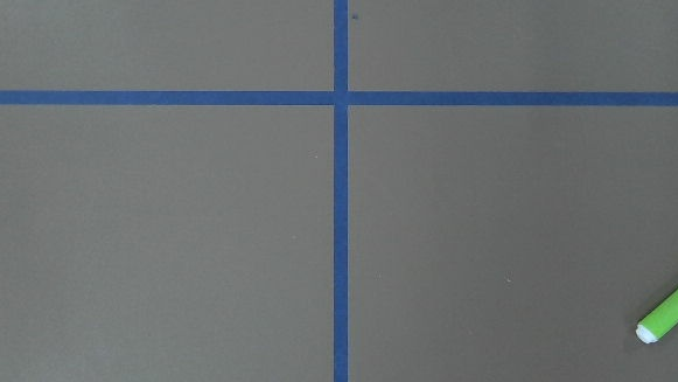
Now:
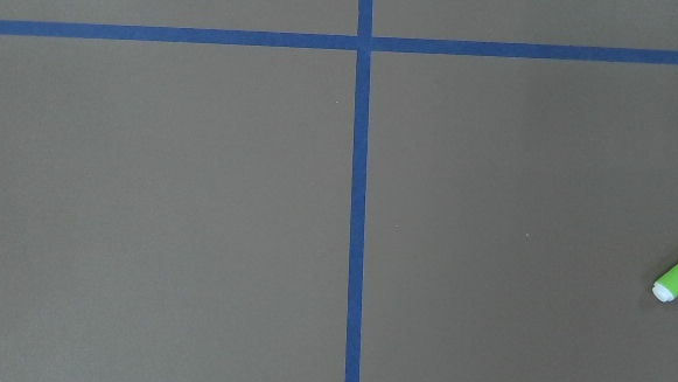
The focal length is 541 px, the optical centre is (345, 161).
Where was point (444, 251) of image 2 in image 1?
[426, 300]
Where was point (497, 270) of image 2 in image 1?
[480, 316]
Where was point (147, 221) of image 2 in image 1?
[135, 280]
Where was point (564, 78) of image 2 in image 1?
[539, 124]
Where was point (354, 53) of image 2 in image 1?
[330, 108]
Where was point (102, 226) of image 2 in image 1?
[92, 286]
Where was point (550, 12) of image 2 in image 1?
[522, 60]
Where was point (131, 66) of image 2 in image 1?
[115, 129]
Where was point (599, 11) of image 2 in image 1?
[571, 56]
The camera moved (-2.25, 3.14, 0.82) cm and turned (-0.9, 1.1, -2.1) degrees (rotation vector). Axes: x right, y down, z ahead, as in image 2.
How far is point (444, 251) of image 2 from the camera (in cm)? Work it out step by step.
Same point in image 1: (426, 300)
Lens distortion: small
With the camera's turn undone = (426, 300) rotated by (0.9, -1.1, 2.1) degrees = (410, 293)
Disparity in y = 293 − 251 = 42 px
Pixels from centre = 293 − 161 = 132 px
Depth = (focal length × move down − pixels from centre × move ahead) ÷ disparity = (541 × 3.14 − 132 × 0.82) ÷ 42 = (1698.74 − 108.24) ÷ 42 = 1590.5 ÷ 42 = 37.9 cm
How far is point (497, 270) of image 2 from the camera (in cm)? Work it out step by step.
Same point in image 1: (480, 316)
Lens distortion: small
With the camera's turn undone = (480, 316) rotated by (0.9, -1.1, 2.1) degrees = (463, 311)
Disparity in y = 311 − 270 = 41 px
Pixels from centre = 311 − 161 = 150 px
Depth = (focal length × move down − pixels from centre × move ahead) ÷ disparity = (541 × 3.14 − 150 × 0.82) ÷ 41 = (1698.74 − 123) ÷ 41 = 1575.74 ÷ 41 = 38.4 cm
